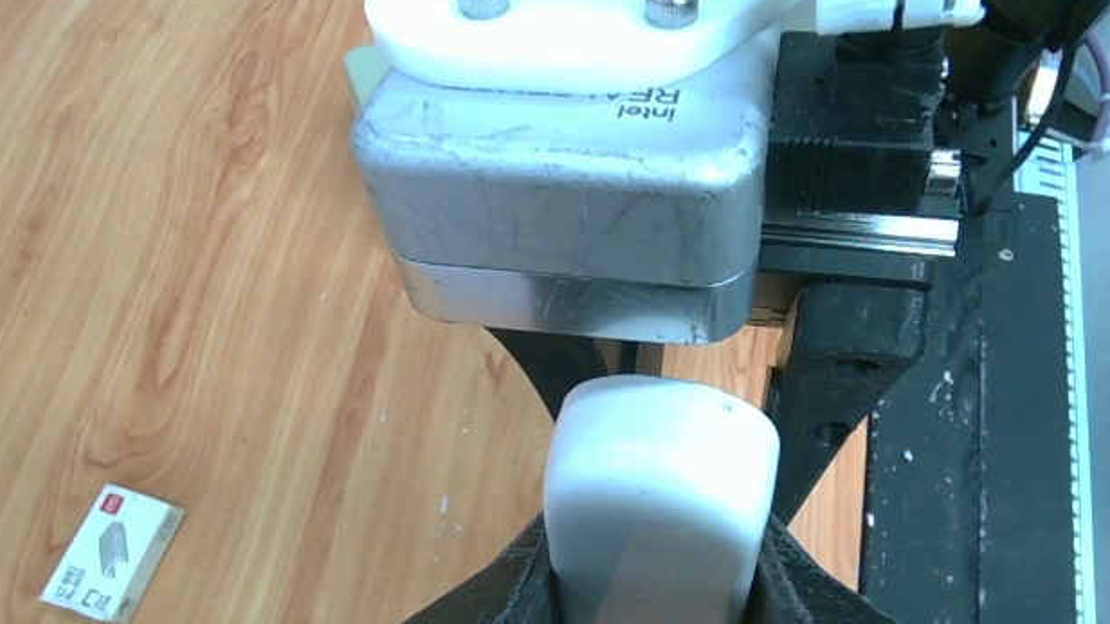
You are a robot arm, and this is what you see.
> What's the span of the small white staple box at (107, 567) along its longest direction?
Around 0.053 metres, longest side.
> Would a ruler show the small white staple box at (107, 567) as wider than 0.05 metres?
no
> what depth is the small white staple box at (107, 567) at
0.330 metres or so.
